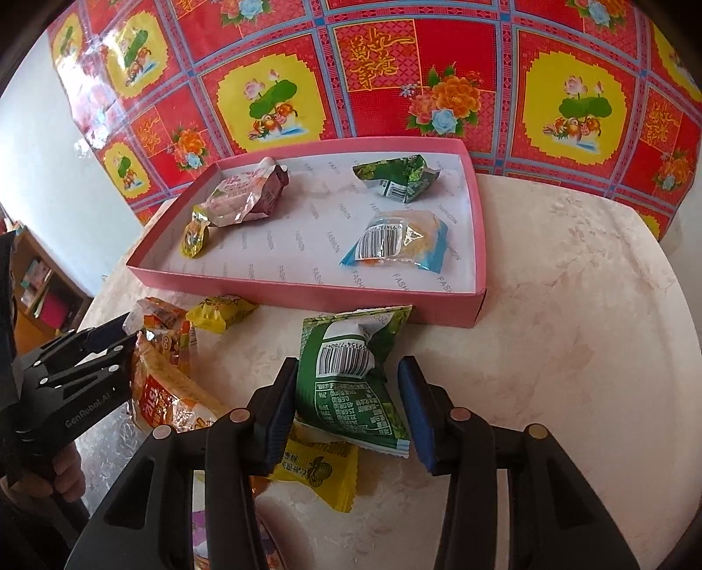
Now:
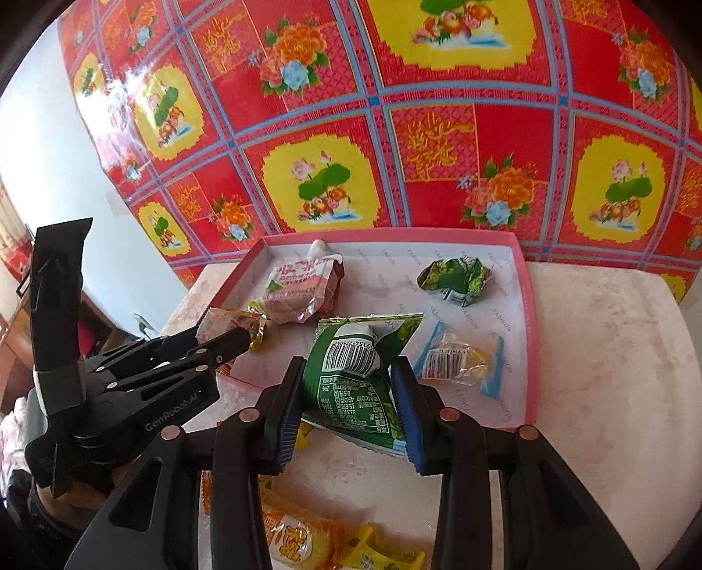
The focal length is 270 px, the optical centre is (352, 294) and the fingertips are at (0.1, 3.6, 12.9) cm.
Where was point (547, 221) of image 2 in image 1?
[497, 132]
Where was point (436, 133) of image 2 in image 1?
[378, 46]
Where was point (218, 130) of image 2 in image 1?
[180, 62]
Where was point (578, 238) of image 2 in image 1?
[534, 153]
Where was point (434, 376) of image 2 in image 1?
[368, 255]
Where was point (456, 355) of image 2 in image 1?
[391, 232]
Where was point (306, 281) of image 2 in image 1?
[248, 185]
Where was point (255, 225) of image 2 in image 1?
[209, 150]
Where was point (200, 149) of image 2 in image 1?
[163, 82]
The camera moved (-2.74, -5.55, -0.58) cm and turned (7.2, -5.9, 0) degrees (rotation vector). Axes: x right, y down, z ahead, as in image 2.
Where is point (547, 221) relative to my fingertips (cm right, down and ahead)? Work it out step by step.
Same point in image 1: (497, 132)
Lens distortion: too large to triangulate
Depth ≈ 18.9 cm
Right of the camera ≈ 17.5 cm
Down from the camera ≈ -6.6 cm
From the fingertips = (right, down, depth) − fingertips = (17.5, -6.6, 18.9) − (0.1, 3.6, 12.9) = (17.4, -10.2, 6.0) cm
Between the fingers? no
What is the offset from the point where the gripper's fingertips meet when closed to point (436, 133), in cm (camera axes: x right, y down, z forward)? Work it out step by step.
Same point in image 1: (378, 46)
Lens distortion: too large to triangulate
Depth ≈ 17.1 cm
Right of the camera ≈ 6.4 cm
Down from the camera ≈ -12.2 cm
From the fingertips = (right, down, depth) − fingertips = (6.4, -12.2, 17.1) − (0.1, 3.6, 12.9) = (6.3, -15.8, 4.2) cm
Between the fingers? no
